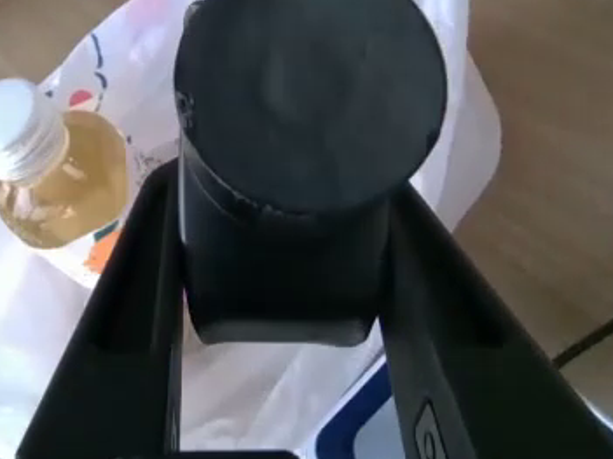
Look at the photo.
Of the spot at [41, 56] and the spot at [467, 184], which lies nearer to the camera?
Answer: The spot at [467, 184].
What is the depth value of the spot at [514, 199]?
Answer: 320 mm.
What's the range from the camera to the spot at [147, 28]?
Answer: 240 mm.
